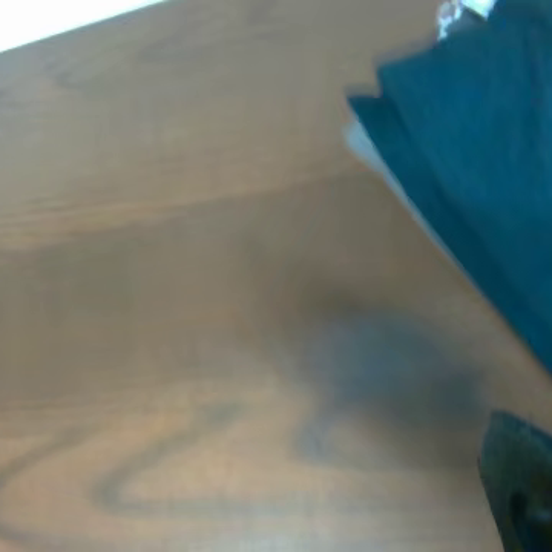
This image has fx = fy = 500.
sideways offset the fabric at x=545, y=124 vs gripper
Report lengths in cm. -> Right: 22.1 centimetres
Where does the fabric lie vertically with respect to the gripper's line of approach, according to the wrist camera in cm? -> Up: 2.2 centimetres
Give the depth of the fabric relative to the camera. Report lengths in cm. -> 35.2 centimetres
